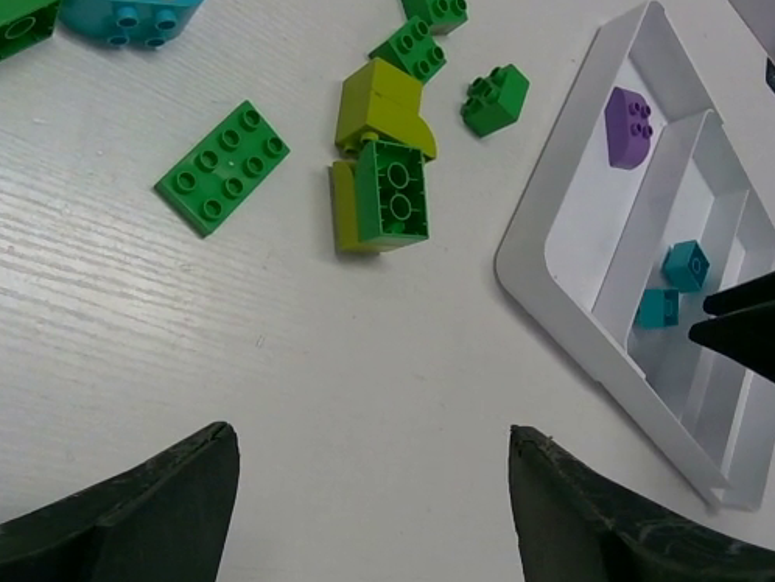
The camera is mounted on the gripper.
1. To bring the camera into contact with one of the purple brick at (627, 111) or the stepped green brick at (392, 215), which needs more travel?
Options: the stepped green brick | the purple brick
the purple brick
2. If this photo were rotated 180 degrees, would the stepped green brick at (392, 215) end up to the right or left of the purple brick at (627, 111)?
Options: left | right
right
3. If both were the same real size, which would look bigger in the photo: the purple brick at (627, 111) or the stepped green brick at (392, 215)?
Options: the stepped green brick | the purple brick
the stepped green brick
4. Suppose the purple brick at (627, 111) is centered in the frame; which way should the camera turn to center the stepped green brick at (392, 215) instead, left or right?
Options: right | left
left
